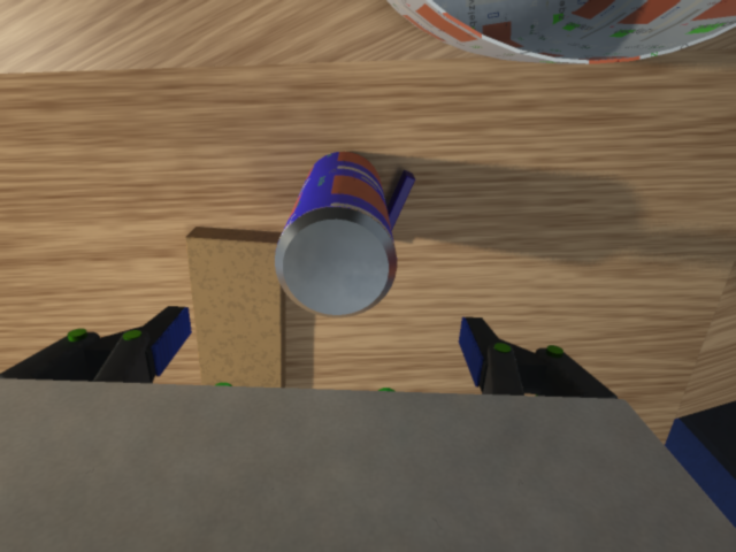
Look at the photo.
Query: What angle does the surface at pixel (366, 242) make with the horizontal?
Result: Approximately 0 deg
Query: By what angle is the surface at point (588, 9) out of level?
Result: Approximately 78 deg
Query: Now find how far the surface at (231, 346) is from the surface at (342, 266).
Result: Approximately 19 cm
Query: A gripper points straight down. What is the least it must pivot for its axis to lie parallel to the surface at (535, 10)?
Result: Approximately 90 deg
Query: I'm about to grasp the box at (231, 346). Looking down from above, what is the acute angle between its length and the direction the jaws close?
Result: Approximately 88 deg
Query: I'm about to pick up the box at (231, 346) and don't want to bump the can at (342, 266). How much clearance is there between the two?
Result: Approximately 3 cm
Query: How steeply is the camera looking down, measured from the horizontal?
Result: Approximately 64 deg
